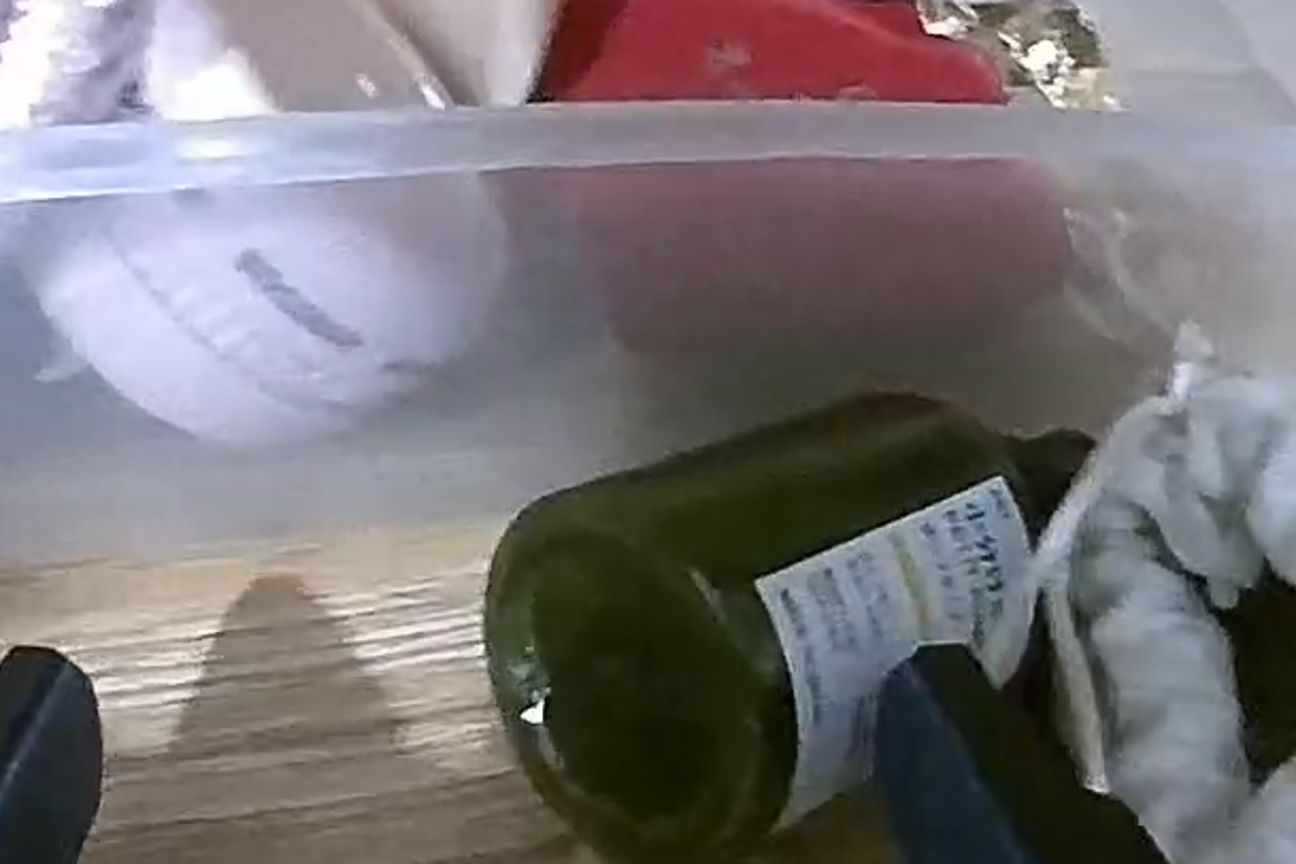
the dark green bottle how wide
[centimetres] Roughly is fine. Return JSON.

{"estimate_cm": 4}

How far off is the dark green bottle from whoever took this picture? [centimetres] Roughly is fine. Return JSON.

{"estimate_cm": 12}

